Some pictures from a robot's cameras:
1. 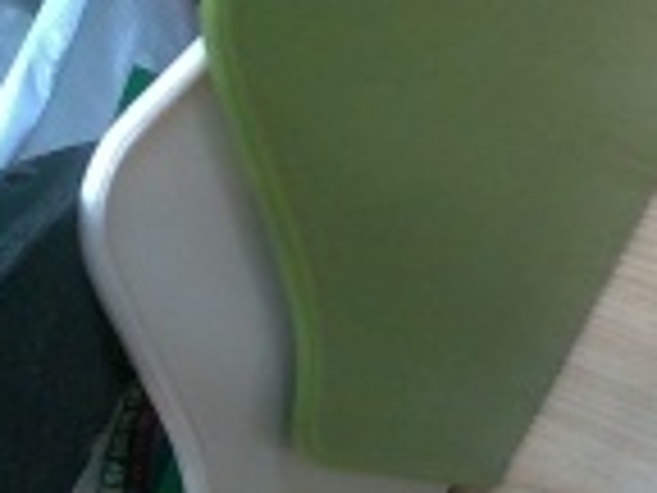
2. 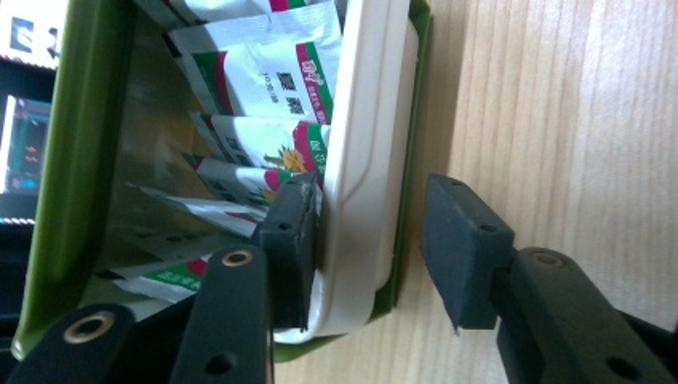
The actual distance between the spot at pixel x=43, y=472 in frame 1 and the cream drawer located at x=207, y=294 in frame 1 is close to 0.9 in.
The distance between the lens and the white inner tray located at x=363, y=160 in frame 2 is 4.0 in.
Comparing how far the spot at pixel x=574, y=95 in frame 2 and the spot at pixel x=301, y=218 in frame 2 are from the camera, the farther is the spot at pixel x=574, y=95 in frame 2.
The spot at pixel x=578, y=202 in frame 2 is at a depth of 3.9 in.
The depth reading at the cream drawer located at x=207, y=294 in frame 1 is 3.6 in.
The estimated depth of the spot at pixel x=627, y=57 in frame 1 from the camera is 6.8 in.
